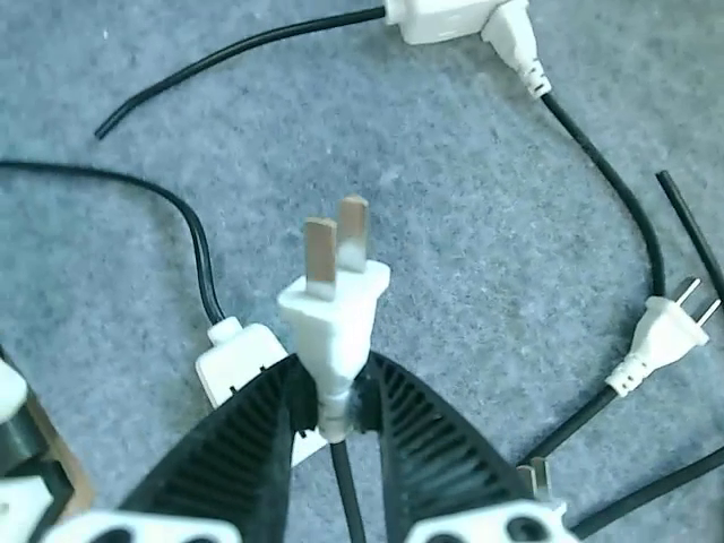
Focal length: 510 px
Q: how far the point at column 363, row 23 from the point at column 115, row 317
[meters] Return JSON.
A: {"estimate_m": 0.160}
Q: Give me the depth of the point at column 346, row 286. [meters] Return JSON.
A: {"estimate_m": 0.101}
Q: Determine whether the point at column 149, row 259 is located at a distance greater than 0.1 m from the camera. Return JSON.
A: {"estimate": true}
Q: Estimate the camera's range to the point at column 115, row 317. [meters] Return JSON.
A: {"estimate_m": 0.194}
